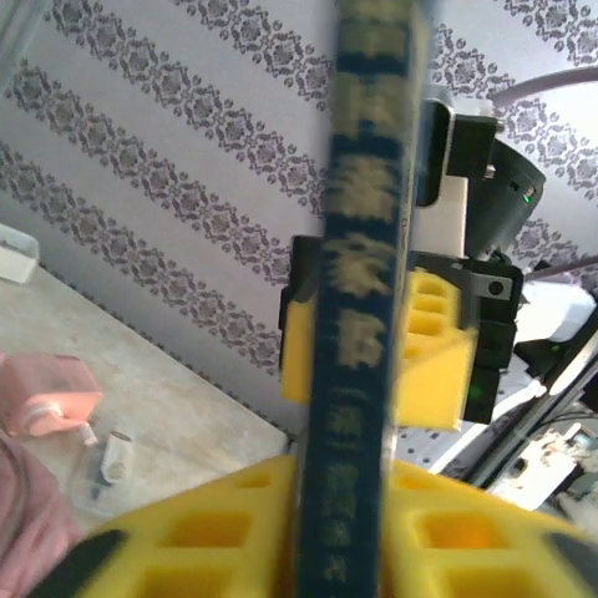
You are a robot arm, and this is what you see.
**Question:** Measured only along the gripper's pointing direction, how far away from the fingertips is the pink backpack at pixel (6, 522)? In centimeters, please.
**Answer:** approx. 14.9 cm

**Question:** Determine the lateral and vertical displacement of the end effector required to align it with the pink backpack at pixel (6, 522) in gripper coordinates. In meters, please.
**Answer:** left 0.212 m, then down 0.194 m

